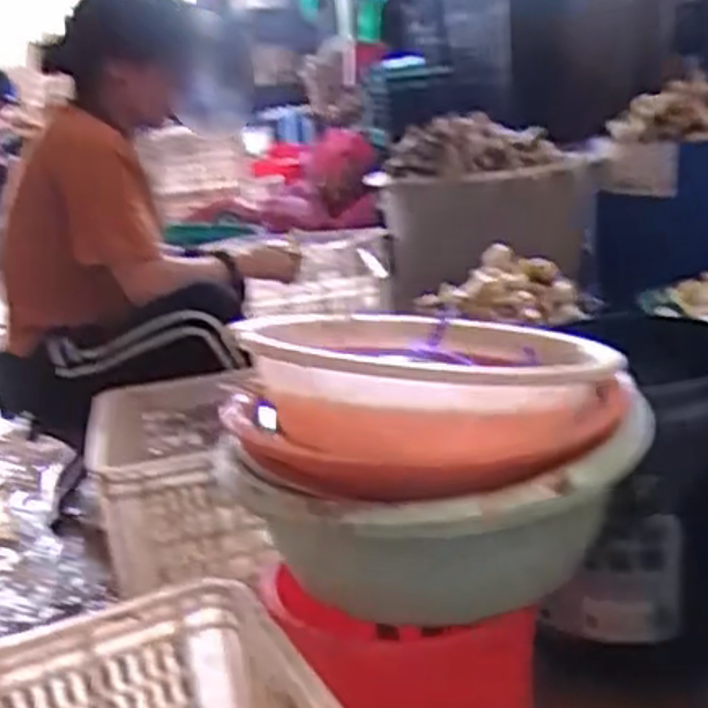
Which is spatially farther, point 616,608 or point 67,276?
point 67,276

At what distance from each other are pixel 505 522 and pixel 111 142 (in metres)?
1.278

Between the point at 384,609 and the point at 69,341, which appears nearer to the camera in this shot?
the point at 384,609

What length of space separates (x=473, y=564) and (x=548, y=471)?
94 mm

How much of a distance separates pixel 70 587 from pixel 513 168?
1.759 m

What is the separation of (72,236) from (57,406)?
30.0 cm

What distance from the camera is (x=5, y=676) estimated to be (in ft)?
2.715

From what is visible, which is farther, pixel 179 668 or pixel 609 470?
pixel 179 668

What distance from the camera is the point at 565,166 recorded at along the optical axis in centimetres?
284.9

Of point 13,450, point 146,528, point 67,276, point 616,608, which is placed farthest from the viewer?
point 13,450

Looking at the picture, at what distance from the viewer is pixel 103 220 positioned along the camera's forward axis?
1.700m

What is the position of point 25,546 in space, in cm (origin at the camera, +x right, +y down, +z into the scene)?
(-62.0, 36.3, 180.7)

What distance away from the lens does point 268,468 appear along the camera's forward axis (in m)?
0.826

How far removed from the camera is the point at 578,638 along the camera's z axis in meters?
1.137

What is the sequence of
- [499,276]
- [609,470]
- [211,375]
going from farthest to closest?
[499,276], [211,375], [609,470]

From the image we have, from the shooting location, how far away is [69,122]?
177.9 cm

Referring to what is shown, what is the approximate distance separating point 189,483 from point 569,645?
51.5 cm

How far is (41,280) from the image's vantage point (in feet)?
5.698

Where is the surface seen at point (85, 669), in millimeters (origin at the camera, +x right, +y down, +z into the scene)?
(-244, 286, 862)

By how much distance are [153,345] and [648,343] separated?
0.841m

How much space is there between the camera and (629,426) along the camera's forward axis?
785mm

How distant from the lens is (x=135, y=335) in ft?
5.475

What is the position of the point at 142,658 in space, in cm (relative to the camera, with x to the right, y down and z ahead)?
(-19.6, 28.2, 88.0)
